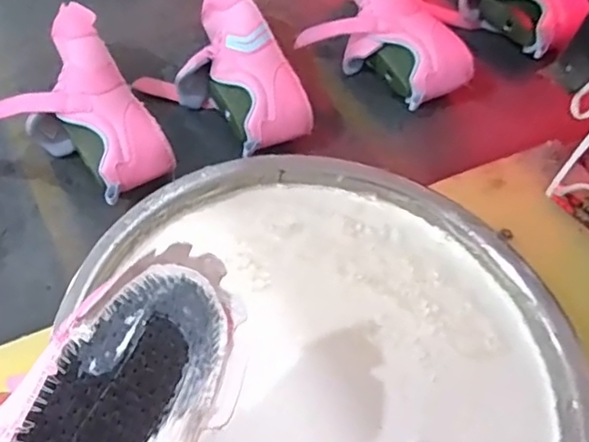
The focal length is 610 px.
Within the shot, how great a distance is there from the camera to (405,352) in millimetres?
429

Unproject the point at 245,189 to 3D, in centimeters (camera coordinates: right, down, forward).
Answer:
(-3.9, -2.5, 48.5)

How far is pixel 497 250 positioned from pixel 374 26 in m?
0.374

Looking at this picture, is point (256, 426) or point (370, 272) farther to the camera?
point (370, 272)

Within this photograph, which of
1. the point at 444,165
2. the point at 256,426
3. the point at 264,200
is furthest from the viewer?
the point at 444,165

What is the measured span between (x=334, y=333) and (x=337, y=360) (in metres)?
0.020

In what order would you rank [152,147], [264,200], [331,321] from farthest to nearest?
[152,147]
[264,200]
[331,321]

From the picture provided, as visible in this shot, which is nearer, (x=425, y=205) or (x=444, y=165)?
(x=425, y=205)

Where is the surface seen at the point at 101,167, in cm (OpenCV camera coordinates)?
(-18.7, -5.2, 57.3)

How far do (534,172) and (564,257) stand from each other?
98 millimetres

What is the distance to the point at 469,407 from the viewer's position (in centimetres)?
41.6

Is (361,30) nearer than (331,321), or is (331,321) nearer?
(331,321)

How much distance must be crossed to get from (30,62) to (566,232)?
606 millimetres

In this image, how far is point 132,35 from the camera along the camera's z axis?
746 millimetres

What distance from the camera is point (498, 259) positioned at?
47.4cm

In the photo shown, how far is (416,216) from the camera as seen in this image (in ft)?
1.622

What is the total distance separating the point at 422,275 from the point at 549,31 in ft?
1.562

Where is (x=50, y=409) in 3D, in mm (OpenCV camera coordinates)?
(-94, 73, 222)

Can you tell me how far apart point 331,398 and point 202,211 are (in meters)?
0.169

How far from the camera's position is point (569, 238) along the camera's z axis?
2.004ft

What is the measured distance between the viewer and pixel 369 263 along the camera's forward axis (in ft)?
1.536

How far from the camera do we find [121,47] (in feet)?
2.376

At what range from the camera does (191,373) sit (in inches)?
10.72
